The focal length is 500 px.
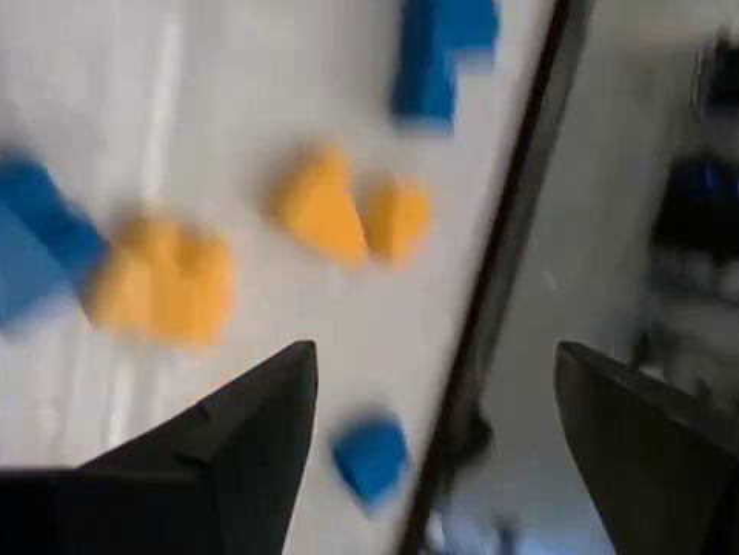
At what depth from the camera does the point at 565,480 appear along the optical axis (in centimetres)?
281.7

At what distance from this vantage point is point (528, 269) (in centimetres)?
200.2

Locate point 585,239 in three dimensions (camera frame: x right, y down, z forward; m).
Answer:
(0.973, -0.170, 2.197)

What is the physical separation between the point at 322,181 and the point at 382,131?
3.11 inches

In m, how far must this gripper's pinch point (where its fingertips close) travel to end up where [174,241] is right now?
0.196

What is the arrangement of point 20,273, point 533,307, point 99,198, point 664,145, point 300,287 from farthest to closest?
point 664,145 > point 533,307 > point 300,287 > point 99,198 > point 20,273

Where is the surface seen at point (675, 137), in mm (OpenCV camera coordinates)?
(1547, -705, 2439)

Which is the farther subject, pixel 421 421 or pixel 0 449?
pixel 421 421

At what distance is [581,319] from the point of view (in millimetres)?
2380

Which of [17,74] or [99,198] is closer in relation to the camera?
[17,74]

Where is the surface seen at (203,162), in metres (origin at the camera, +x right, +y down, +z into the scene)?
(-0.094, -0.065, 0.288)

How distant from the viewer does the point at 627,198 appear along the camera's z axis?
2322 mm

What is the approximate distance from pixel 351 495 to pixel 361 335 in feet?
0.510

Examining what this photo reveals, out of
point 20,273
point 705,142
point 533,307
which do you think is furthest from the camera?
point 705,142

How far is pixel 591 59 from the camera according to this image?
1849mm

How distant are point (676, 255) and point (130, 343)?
10.035 ft

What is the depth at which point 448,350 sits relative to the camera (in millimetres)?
469

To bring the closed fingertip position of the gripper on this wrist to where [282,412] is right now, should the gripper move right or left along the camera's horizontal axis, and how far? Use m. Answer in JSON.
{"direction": "left", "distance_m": 0.029}

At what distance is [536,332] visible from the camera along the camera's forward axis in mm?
2174

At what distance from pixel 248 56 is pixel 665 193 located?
9.265ft

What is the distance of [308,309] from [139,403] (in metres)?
0.121

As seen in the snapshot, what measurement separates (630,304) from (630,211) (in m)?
0.576

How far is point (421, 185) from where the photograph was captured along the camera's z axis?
15.31 inches

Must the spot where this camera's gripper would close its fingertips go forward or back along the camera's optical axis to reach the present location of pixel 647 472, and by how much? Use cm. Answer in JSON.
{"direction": "back", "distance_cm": 3.5}

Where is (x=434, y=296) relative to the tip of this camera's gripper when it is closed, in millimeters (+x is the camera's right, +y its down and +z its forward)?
(42, -1, 327)

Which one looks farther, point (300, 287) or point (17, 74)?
point (300, 287)

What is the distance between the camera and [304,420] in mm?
91
